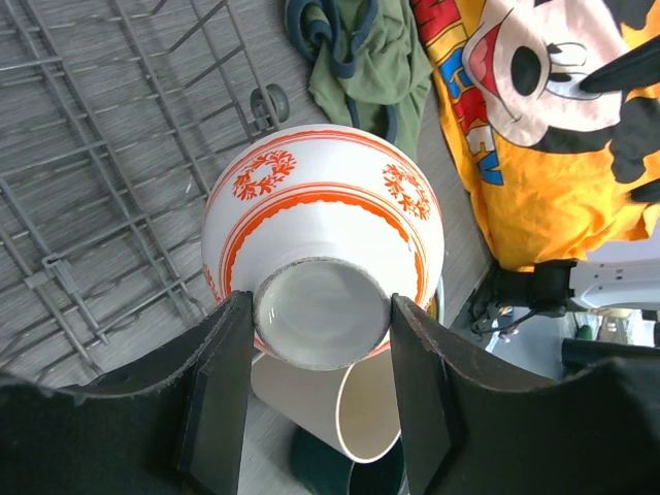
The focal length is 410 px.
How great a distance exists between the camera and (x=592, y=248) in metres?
0.737

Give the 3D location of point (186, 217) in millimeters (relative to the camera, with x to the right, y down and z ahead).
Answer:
(-121, -27, 339)

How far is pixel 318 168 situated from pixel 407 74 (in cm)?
40.1

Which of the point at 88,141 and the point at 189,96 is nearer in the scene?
the point at 88,141

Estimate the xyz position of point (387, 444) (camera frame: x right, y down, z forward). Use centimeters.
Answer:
(4.4, 15.2, 31.3)

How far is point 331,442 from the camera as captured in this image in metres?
0.288

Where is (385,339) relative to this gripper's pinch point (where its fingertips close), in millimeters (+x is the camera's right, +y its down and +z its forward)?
(24, 15, 2)

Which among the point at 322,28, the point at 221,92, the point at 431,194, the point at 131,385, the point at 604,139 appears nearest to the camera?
the point at 131,385

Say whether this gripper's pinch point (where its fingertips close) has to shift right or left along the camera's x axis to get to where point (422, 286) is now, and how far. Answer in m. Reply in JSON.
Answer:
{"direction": "right", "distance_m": 0.041}

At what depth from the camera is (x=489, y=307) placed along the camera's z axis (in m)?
0.704

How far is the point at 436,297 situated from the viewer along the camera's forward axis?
0.533 m

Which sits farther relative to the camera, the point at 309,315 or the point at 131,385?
the point at 309,315

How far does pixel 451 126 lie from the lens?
625mm

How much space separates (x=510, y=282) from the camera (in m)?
0.696

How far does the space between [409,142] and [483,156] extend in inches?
7.08

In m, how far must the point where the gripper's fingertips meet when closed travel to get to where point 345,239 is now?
0.025

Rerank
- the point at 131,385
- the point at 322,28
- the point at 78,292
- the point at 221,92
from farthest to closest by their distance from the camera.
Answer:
the point at 322,28, the point at 221,92, the point at 78,292, the point at 131,385

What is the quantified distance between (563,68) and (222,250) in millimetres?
590

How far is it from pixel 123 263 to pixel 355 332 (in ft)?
0.751

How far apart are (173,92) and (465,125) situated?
18.36 inches

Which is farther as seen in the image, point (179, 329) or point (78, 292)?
point (179, 329)

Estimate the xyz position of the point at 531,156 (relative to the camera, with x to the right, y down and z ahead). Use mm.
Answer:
(308, -144, 617)

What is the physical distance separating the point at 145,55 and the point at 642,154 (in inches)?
28.59

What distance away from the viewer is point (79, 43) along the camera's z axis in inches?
11.25

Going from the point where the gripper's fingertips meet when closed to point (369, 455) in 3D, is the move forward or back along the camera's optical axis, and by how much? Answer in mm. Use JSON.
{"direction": "forward", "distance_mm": 152}

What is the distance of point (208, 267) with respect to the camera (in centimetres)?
17.0

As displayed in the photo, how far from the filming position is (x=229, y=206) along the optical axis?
0.518 ft
